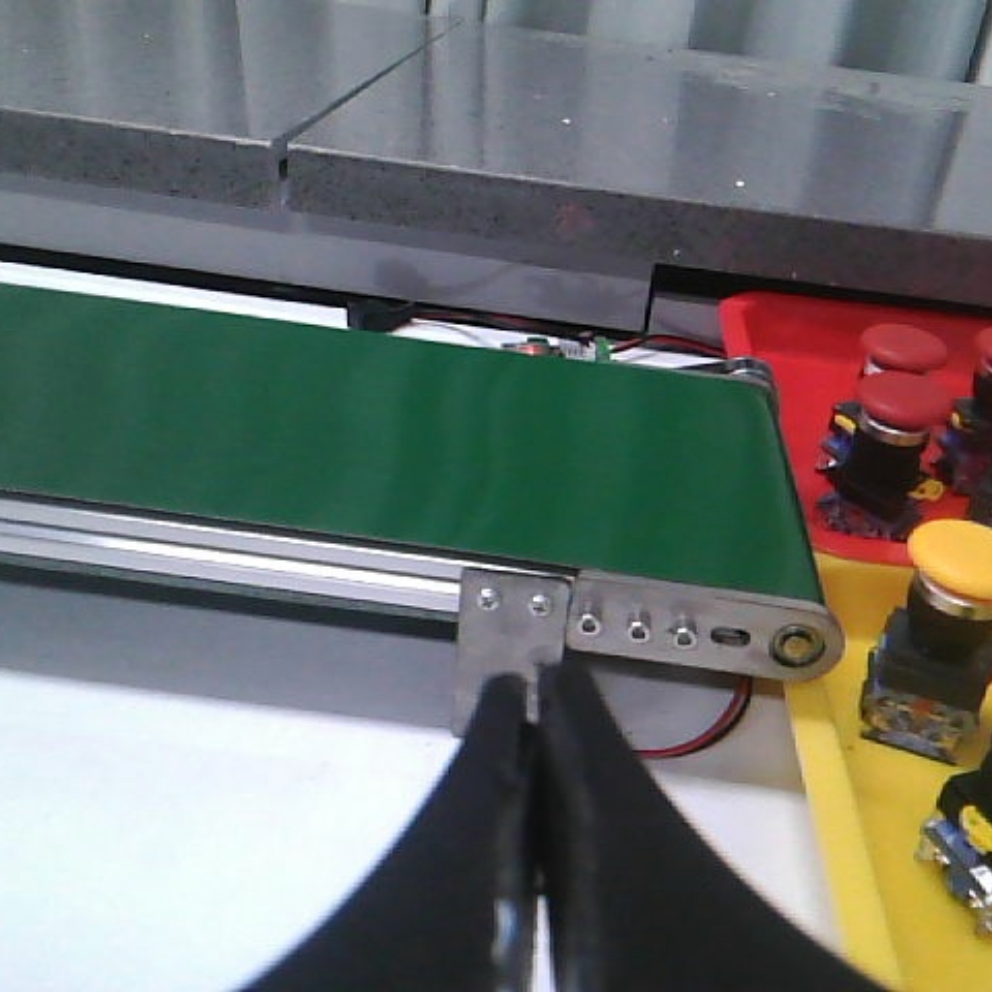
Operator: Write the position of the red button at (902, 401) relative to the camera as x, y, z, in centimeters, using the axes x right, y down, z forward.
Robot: (14.7, -2.8, 40.1)
